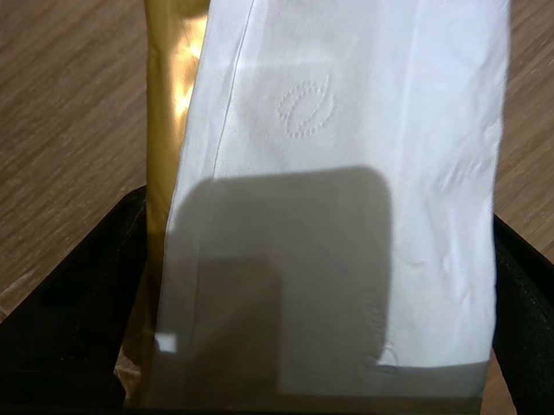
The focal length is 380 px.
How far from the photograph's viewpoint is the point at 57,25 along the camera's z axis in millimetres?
160

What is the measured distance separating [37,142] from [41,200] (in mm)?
25

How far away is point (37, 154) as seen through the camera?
161 mm

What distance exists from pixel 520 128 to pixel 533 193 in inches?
1.17

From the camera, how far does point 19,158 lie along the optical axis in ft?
0.528

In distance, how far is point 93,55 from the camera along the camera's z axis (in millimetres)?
160

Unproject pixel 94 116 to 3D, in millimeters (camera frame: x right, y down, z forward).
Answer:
(-79, -39, 161)

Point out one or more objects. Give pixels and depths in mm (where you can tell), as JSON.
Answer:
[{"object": "white tissue", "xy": [332, 115]}, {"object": "wooden table", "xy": [21, 115], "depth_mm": 161}, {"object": "gold packet", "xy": [161, 115]}]

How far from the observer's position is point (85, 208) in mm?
162

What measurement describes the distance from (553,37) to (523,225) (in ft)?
0.282

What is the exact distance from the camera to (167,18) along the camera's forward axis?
0.290 ft

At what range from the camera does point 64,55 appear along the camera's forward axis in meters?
0.160

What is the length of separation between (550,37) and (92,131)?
0.209m

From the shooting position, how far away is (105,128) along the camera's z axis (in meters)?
0.161

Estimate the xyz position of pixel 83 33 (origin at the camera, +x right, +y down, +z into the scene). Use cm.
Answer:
(-8.3, -7.5, 16.0)
